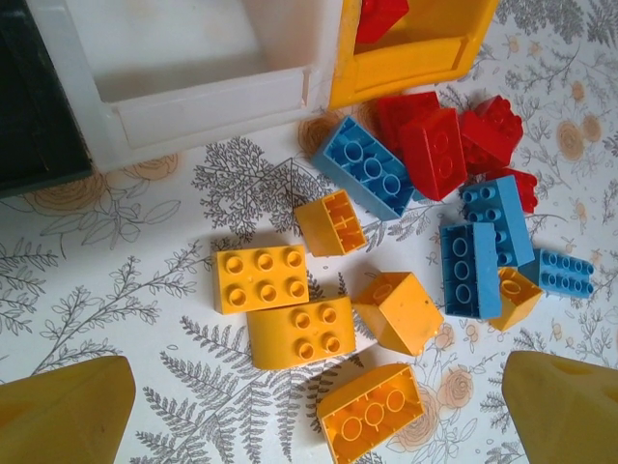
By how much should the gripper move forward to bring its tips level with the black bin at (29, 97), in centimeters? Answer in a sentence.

Ignoring sideways offset, the black bin at (29, 97) is ahead of the fingertips along the approach axis by 6.6 cm.

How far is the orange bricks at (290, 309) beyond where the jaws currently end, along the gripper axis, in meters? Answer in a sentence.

The approach-axis offset between the TCP and the orange bricks at (290, 309) is 0.094 m.

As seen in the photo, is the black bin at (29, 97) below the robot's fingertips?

No.

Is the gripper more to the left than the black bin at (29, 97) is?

no

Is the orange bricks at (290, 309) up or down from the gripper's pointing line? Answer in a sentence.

In gripper coordinates, pointing straight at the orange bricks at (290, 309) requires the gripper to move down.

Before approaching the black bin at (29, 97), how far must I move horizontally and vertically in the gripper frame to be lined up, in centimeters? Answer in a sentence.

The sideways and vertical offset from the gripper's axis to the black bin at (29, 97) is 10.0 cm to the left and 5.8 cm up.

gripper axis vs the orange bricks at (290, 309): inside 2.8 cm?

no

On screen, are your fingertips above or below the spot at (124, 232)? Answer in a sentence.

The fingertips appear below the spot at (124, 232) in the picture.

